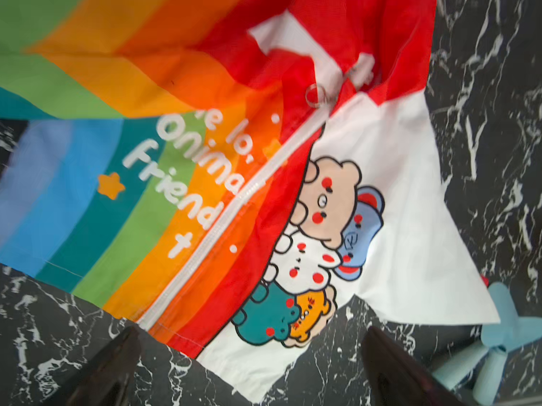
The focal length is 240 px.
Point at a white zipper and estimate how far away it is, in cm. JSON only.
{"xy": [318, 118], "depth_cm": 24.0}
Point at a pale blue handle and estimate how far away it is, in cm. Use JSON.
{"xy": [488, 382], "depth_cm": 37.9}
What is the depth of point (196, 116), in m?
0.224
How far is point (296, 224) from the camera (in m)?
0.266
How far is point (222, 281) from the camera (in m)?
0.264
